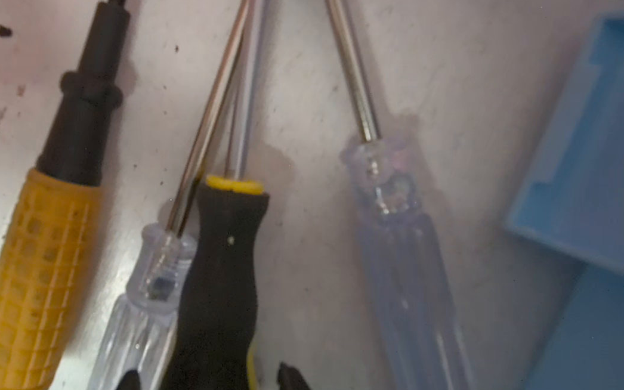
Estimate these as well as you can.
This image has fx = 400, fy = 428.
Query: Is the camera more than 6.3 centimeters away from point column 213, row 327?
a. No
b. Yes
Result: b.
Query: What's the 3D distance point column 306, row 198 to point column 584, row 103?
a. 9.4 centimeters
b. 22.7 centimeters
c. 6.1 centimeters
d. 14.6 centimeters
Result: c.
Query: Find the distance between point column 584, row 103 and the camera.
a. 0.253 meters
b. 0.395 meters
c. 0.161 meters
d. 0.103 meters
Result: d.
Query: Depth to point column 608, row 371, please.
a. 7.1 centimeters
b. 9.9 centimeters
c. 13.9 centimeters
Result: b.
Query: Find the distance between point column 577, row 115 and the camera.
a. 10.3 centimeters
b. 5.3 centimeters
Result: a.
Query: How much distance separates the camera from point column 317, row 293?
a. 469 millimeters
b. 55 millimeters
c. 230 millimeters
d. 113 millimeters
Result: d.
